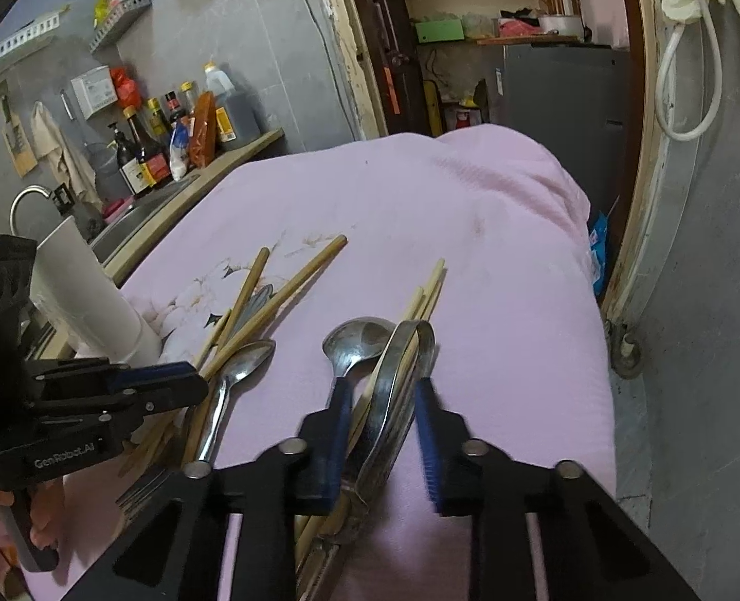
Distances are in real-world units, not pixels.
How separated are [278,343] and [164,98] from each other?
1027 millimetres

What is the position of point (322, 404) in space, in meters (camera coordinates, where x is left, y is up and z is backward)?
(0.024, -0.052, -0.150)

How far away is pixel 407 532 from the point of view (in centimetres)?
9.8

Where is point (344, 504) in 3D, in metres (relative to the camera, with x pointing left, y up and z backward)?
(0.010, -0.076, -0.100)

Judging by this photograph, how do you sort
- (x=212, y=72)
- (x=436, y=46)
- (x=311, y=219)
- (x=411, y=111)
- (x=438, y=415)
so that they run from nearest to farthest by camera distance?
1. (x=438, y=415)
2. (x=311, y=219)
3. (x=212, y=72)
4. (x=411, y=111)
5. (x=436, y=46)

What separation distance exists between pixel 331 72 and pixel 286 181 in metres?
0.442

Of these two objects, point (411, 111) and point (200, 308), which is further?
point (411, 111)

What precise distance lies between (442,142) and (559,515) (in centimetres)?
36.4

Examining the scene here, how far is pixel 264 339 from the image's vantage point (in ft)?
0.638

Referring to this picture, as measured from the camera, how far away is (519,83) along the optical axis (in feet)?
2.433

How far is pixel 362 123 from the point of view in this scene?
68.0cm

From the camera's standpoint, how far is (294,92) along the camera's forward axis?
64.3cm

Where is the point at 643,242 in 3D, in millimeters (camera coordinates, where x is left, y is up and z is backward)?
(-759, 166, -623)

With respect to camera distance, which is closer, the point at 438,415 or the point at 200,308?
the point at 438,415

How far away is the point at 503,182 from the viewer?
23.4cm

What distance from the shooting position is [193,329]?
21.8cm

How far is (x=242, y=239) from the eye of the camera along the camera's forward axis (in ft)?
0.975

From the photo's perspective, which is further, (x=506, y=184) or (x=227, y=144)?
(x=227, y=144)

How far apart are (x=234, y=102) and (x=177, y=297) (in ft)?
2.029

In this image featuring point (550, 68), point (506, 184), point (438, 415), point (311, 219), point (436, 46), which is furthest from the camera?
point (436, 46)

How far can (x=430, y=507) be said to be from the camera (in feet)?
0.339

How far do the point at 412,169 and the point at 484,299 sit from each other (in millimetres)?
186

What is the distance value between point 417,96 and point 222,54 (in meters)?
0.950
